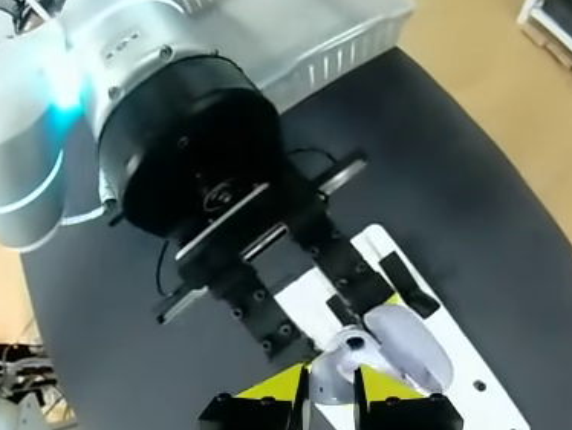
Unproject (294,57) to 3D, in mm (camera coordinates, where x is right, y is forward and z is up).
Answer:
(4, 416, 221)

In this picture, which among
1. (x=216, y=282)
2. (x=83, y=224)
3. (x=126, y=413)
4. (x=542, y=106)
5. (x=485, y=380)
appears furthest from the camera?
(x=542, y=106)

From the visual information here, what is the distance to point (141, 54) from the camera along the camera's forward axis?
0.497ft

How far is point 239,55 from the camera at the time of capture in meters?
0.437

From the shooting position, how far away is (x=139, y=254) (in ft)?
1.197

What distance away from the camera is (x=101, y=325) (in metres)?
0.351

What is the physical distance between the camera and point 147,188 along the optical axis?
0.105m

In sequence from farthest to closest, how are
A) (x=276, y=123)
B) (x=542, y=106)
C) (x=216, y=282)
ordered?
(x=542, y=106) > (x=216, y=282) > (x=276, y=123)

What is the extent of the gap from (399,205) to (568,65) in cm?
175.3

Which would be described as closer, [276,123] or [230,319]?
[276,123]

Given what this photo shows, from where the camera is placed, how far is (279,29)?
441 mm

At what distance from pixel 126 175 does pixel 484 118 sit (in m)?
1.397

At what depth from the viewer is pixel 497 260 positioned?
0.936 ft

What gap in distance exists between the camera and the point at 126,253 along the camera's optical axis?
14.55 inches

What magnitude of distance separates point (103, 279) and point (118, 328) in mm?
66

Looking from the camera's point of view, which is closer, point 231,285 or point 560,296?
point 231,285

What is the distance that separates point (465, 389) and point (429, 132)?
287mm

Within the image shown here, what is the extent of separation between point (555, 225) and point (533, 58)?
5.035ft

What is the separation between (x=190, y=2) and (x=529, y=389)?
734mm

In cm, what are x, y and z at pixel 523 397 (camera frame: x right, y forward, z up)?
(24.7, 23.4, -19.1)

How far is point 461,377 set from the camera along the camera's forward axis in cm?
25.3

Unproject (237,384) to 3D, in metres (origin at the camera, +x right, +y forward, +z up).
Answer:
(-0.056, 0.300, -0.172)

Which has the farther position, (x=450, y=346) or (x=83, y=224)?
(x=83, y=224)
